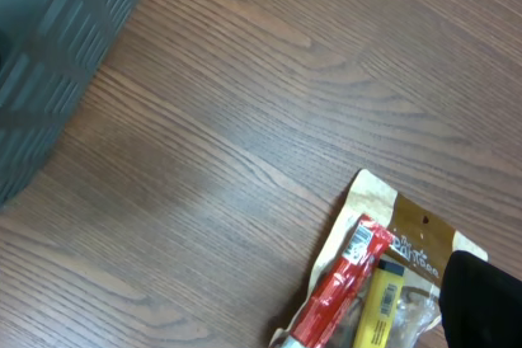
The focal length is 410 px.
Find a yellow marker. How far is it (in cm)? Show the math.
Location: (389, 281)
Endpoints: (363, 306), (394, 315)
Apparent size = √((394 − 363)² + (315 − 306)²) = 32 px
True size ≈ 2.7 cm
Depth = focal length × true size / apparent size = 410 × 2.7 / 32 = 34.6 cm
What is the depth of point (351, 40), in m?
0.399
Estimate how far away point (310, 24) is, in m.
0.397
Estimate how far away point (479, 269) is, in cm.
8.5
